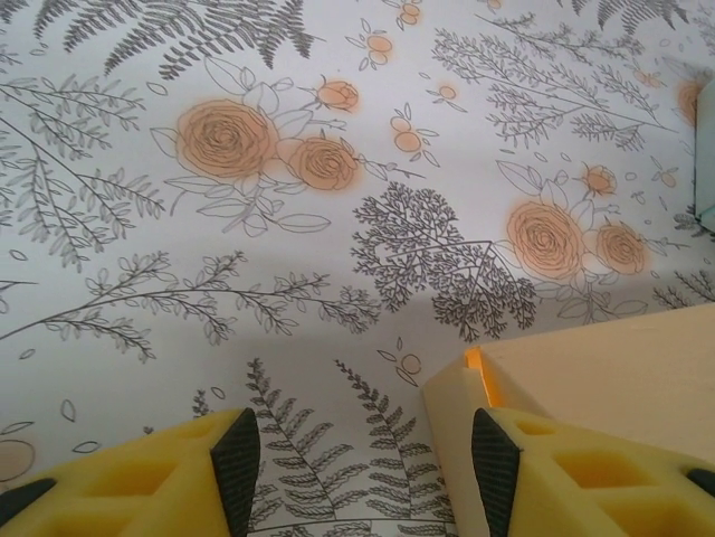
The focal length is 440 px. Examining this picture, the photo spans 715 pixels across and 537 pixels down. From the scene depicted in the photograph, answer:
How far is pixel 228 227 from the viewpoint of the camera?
164 millimetres

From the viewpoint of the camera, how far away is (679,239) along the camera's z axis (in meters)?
0.222

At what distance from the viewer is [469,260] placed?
185 mm

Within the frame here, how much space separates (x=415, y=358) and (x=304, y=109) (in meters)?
0.119

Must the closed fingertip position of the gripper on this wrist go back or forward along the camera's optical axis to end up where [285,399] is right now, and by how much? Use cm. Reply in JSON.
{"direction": "forward", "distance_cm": 5.2}

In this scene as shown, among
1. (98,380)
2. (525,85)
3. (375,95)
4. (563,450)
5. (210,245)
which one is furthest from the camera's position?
(525,85)

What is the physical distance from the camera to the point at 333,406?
0.148 meters

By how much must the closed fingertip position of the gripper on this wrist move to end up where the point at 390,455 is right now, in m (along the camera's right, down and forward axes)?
(0.008, 0.029, 0.053)

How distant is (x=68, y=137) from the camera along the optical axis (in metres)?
0.162

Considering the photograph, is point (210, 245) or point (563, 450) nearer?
point (563, 450)

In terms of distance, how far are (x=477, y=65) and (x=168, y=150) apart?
0.545 ft

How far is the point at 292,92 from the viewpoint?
196 millimetres

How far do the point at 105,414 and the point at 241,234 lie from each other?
0.074 metres

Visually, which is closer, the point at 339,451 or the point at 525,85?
the point at 339,451

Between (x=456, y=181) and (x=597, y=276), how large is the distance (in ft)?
0.256

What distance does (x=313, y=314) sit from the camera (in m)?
0.159

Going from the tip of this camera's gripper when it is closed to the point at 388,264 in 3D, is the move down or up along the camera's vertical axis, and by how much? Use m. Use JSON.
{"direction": "up", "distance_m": 0.036}

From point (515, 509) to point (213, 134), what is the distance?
0.166m

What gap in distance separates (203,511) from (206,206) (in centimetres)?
12.2

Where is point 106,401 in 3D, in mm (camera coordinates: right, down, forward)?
(-78, 40, 133)

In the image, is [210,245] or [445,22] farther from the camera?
[445,22]

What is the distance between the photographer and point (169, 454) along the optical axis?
0.232ft

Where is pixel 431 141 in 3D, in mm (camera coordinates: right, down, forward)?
(33, -60, 205)

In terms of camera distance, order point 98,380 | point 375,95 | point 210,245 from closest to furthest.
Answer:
point 98,380
point 210,245
point 375,95

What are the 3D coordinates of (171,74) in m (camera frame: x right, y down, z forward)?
(-0.081, -0.083, 0.184)

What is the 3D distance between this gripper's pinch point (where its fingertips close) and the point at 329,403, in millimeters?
57

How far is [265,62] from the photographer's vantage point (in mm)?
199
